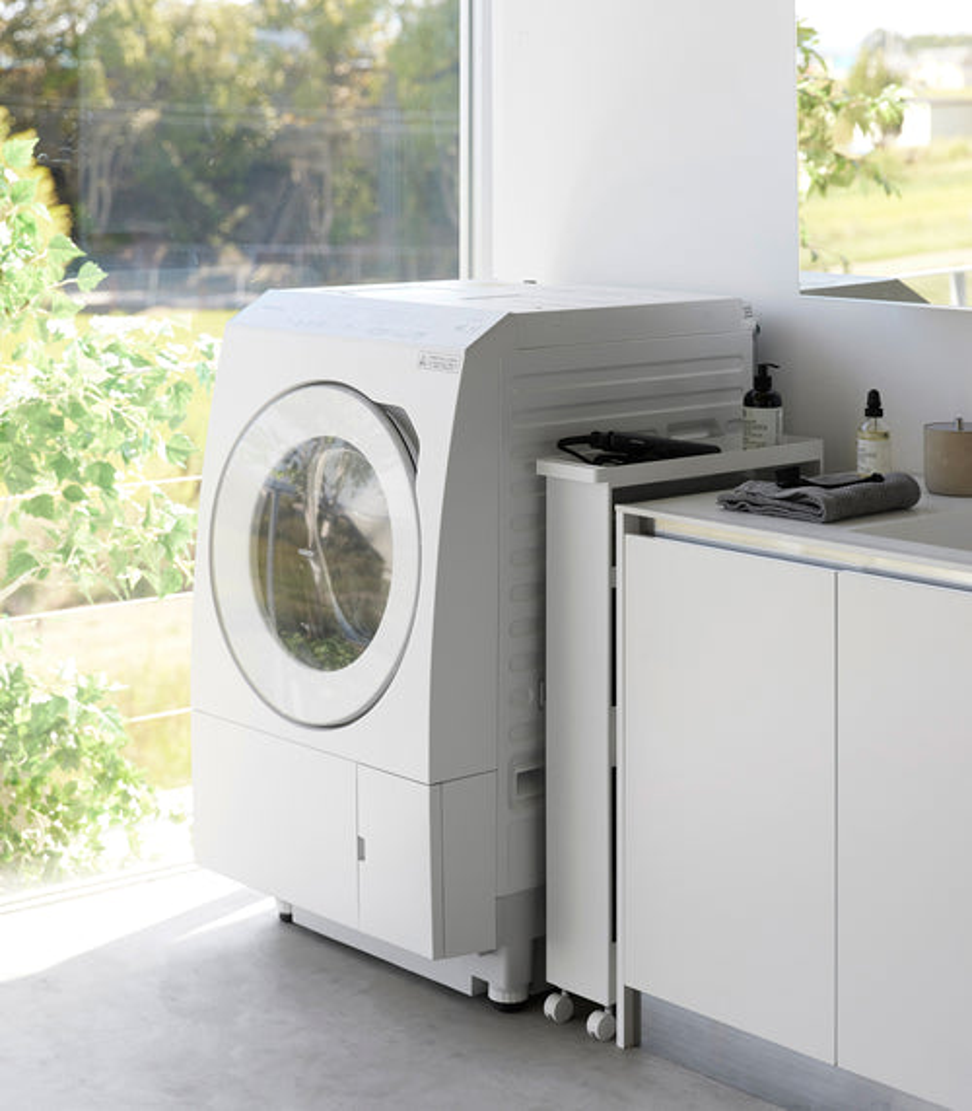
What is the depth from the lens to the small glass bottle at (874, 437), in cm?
291.2
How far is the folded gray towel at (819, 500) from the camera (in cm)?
265.4
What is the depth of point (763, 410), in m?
3.08
